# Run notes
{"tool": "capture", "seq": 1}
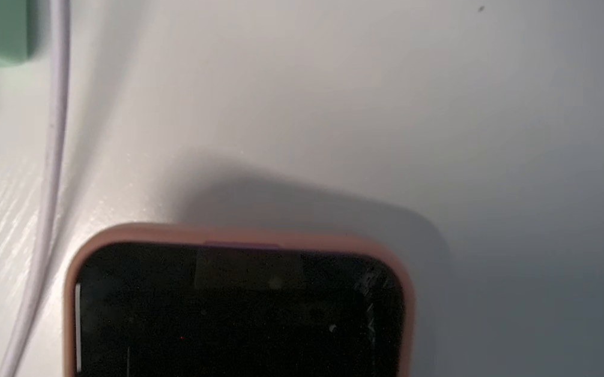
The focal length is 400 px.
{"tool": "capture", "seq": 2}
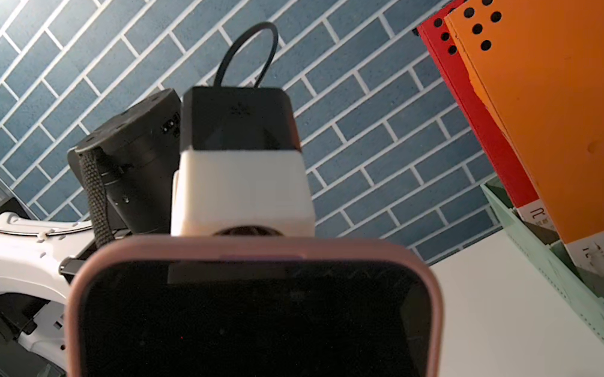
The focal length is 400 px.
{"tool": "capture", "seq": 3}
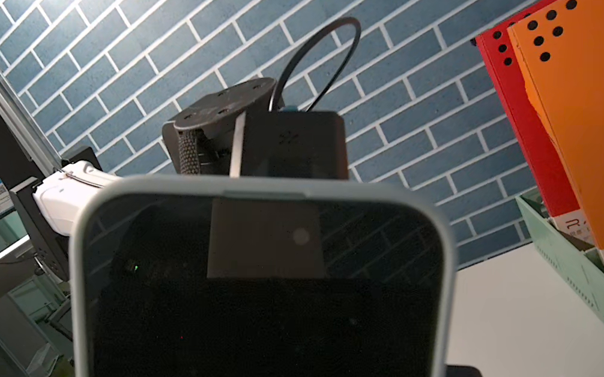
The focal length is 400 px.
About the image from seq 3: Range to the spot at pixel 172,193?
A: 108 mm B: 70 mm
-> B
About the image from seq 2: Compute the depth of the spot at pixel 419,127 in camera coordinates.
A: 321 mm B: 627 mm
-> B
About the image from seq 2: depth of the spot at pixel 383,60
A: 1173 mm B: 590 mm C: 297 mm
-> B
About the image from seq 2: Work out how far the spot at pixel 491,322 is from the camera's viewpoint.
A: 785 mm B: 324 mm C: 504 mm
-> C
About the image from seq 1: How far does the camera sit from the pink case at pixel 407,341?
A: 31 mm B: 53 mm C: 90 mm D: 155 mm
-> C
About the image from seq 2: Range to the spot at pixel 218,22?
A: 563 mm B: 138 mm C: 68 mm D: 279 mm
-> A
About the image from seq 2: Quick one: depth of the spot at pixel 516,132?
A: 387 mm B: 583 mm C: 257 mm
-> A
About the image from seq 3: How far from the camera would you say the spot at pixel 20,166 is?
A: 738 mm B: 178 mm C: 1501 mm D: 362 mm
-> A
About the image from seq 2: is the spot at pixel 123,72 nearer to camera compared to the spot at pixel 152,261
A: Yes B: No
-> B
